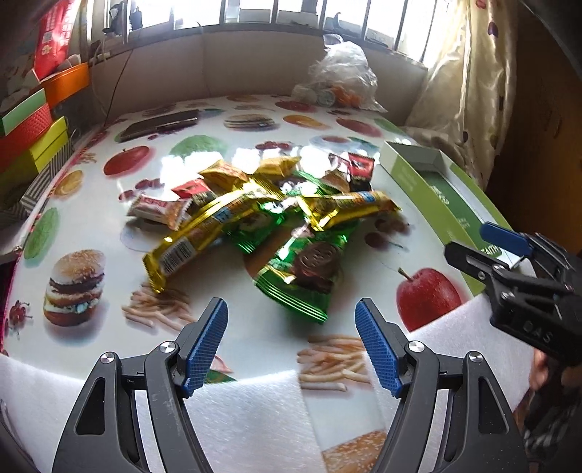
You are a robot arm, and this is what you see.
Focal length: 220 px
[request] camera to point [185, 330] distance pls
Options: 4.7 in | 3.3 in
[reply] 3.3 in
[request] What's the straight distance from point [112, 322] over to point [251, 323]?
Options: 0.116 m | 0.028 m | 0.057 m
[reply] 0.116 m
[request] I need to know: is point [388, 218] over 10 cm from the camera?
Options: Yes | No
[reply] Yes
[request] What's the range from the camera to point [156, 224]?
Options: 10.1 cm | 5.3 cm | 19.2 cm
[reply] 19.2 cm
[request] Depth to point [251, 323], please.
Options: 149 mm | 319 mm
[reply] 149 mm
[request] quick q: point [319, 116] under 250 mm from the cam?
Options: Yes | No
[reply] No
